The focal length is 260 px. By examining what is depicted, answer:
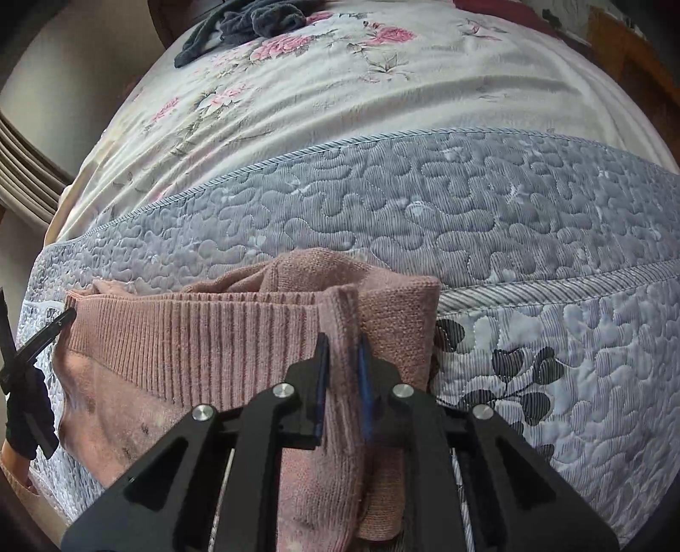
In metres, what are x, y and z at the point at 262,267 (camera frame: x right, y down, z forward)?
(-0.061, -0.008, 0.196)

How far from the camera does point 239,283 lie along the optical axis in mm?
188

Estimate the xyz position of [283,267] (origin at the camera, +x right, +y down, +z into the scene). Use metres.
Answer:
(-0.038, -0.007, 0.169)

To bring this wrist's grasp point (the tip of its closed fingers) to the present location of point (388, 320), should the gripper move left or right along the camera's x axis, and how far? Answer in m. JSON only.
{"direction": "right", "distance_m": 0.023}

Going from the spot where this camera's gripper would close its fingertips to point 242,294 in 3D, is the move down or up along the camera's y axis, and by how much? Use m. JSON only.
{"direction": "up", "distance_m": 0.026}

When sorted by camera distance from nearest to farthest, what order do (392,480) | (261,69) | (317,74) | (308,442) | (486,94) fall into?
(308,442) < (392,480) < (486,94) < (317,74) < (261,69)

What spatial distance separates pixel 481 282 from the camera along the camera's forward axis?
0.15 meters

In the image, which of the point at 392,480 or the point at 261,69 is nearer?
the point at 392,480

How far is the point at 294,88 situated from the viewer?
0.31 m

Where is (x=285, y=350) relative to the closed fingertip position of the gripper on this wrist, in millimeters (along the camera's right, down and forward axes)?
(-31, 3, 8)

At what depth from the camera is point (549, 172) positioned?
0.516ft

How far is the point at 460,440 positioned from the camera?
6.1cm

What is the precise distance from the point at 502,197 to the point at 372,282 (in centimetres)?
12.2

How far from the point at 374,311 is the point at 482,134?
7.68 inches

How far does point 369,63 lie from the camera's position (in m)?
0.29

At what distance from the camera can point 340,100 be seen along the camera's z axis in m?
0.27

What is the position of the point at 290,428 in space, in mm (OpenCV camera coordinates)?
(-14, 43, 64)

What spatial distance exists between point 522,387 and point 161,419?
0.24m

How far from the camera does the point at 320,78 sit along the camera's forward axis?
0.30 meters

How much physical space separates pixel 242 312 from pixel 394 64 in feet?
1.26

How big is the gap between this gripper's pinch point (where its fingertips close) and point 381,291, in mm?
36

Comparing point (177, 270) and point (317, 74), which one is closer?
point (177, 270)

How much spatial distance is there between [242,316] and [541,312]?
18.6cm

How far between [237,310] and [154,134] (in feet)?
1.73

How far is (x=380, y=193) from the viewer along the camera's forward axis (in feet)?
0.65

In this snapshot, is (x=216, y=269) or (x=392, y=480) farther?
(x=216, y=269)

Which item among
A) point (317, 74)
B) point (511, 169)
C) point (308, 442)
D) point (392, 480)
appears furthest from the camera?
point (317, 74)
